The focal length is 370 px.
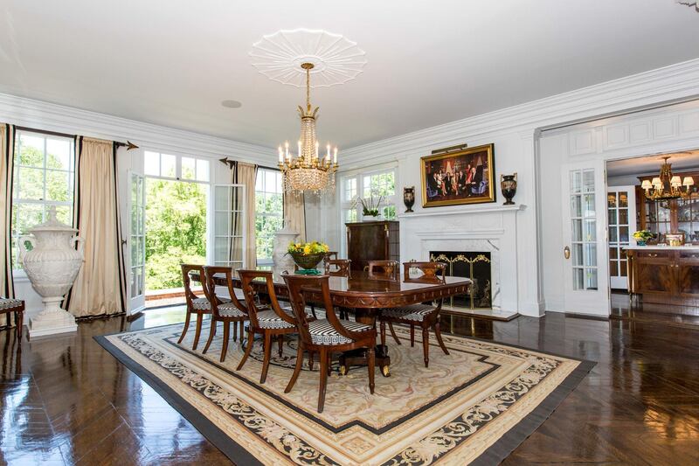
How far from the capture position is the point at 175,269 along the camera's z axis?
33.5ft

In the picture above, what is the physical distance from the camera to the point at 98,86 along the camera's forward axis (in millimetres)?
4426

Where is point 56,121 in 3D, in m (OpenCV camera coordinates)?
(-3.97, -1.51, 5.06)

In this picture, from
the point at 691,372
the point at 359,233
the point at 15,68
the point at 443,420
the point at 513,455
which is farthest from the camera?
the point at 359,233

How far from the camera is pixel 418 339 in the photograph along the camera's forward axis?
12.8ft

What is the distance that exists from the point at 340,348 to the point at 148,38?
3193 mm

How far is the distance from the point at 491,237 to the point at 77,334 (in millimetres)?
5452

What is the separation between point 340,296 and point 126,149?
488 centimetres

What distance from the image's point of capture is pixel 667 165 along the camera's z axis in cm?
671

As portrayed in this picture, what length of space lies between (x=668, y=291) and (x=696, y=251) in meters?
0.71

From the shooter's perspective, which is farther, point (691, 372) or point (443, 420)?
point (691, 372)

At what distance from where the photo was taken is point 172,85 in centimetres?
438

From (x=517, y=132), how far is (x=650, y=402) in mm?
3903

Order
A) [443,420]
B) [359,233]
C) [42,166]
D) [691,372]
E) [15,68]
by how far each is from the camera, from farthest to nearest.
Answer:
[359,233] > [42,166] > [15,68] > [691,372] > [443,420]

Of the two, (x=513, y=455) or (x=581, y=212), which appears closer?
(x=513, y=455)

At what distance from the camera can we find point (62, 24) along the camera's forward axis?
10.4 feet

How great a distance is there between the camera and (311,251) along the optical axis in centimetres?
360

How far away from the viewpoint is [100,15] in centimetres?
302

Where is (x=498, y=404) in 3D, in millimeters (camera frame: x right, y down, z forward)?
(950, 1092, 2385)

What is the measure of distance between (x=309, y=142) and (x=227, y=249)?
140 inches

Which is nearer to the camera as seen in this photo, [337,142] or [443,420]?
[443,420]

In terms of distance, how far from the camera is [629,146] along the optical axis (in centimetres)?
480

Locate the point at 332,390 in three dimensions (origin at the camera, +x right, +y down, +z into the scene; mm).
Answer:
(-120, 1103, 2625)
